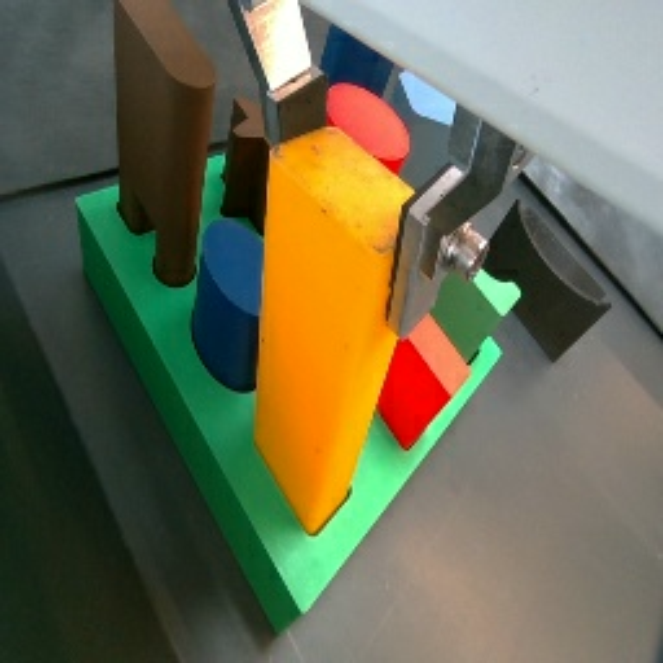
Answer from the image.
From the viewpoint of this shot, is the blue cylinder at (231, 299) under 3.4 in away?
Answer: no
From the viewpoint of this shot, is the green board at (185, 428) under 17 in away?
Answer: yes
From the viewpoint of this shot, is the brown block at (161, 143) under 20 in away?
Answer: yes
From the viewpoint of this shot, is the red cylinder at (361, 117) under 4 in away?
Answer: no
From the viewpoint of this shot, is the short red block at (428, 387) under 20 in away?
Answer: yes
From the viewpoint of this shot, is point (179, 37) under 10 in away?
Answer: yes
